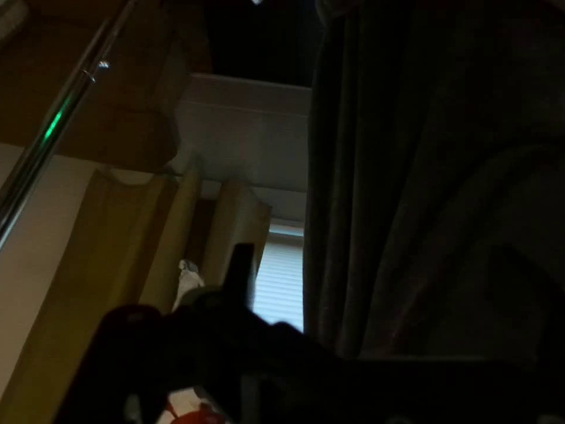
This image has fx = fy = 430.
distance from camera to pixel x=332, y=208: 47.2 cm
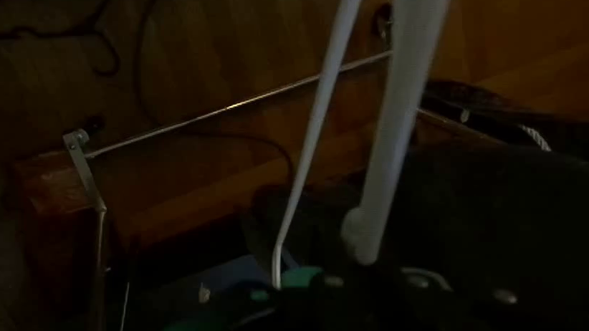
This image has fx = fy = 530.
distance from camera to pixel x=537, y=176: 55.3 cm
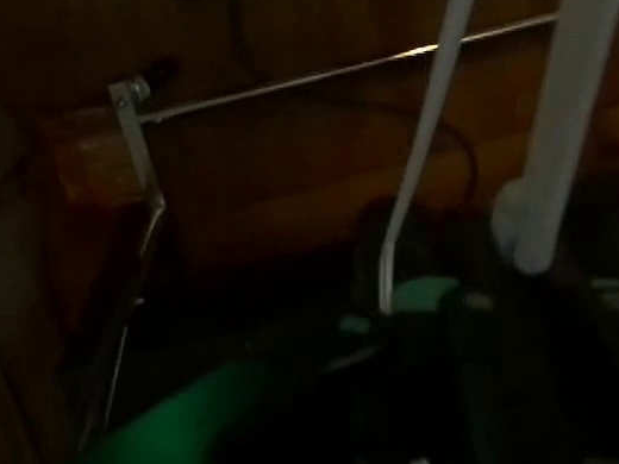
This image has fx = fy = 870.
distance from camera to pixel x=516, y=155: 124.9 cm
